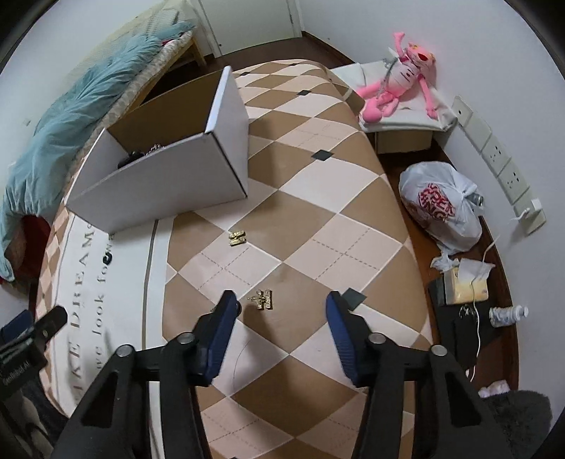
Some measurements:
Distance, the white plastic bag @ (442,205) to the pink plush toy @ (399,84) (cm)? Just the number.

44.5

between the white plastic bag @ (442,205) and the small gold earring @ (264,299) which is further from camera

white plastic bag

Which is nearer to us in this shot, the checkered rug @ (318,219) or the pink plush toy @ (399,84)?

checkered rug

